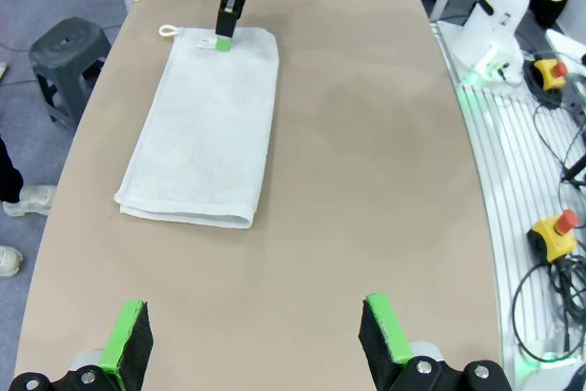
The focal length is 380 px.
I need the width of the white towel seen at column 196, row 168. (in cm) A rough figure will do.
17
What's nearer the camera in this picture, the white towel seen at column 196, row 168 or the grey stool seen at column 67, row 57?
white towel
